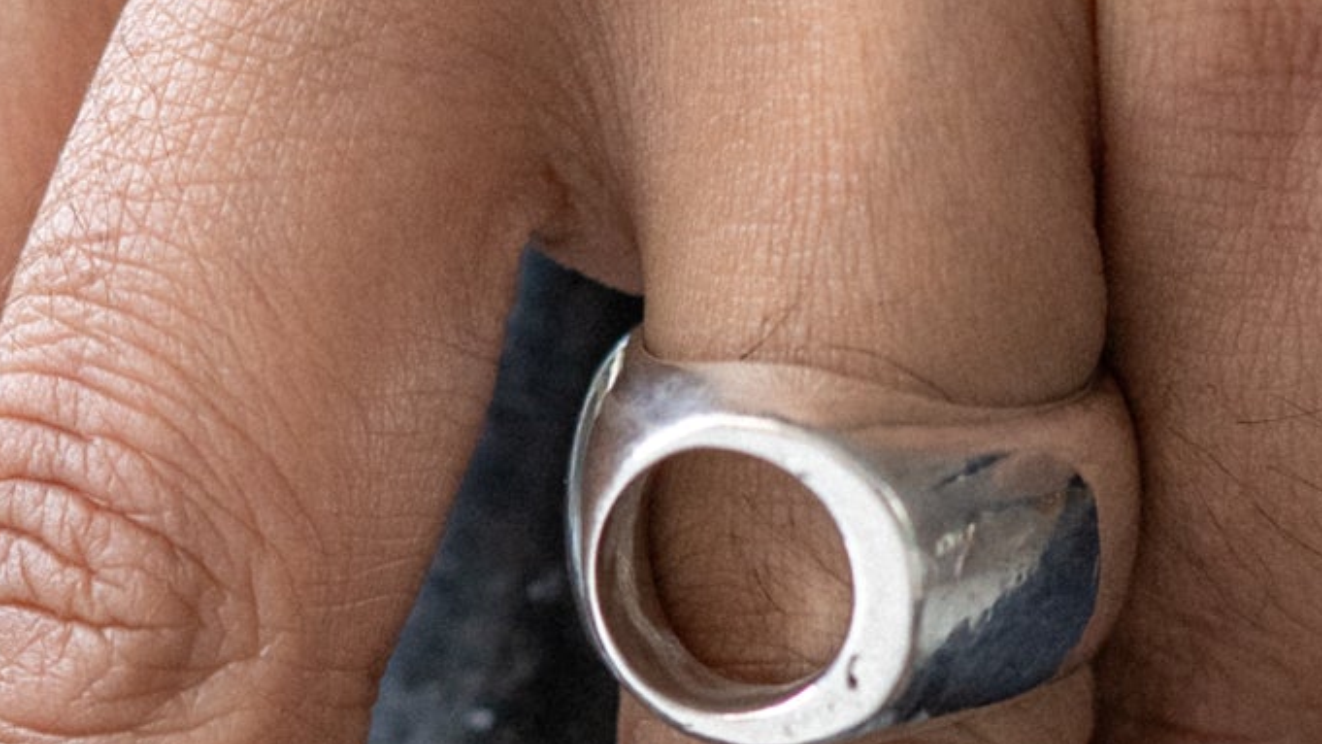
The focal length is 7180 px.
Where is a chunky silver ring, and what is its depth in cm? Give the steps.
Position in the image: (905, 523)
Edge pixels: (567, 523), (1126, 554)
Size in pixels = √((1126 − 567)² + (554 − 523)²) = 560 px
Real size ≈ 2.2 cm
Depth = focal length × real size ÷ size in pixels = 7180 × 2.2 ÷ 560 = 28.2 cm
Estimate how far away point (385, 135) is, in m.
0.287
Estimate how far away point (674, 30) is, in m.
0.287
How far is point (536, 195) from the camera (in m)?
0.293
